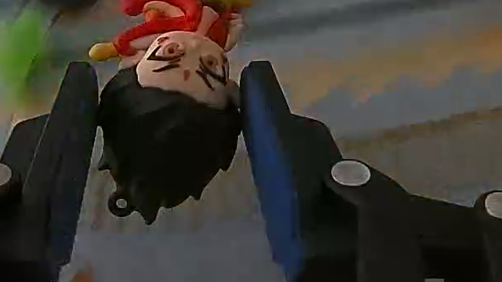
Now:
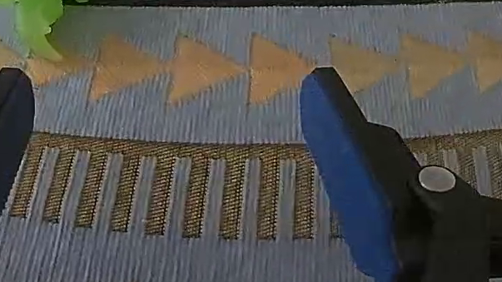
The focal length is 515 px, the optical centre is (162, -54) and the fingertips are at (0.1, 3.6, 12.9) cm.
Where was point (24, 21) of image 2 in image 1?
[7, 82]
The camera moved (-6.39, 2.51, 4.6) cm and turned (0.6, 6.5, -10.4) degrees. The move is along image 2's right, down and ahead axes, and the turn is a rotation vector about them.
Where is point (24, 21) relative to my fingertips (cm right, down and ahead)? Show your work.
Match in image 1: (7, 82)
Lens distortion: too large to triangulate
Depth ≈ 17.8 cm
Right of the camera ≈ -4.9 cm
Down from the camera ≈ 2.7 cm
From the fingertips = (right, down, depth) - fingertips = (-4.9, 2.7, 17.8) - (0.1, 3.6, 12.9) = (-5.0, -0.9, 4.9) cm
Is that point where the fingertips would close? no
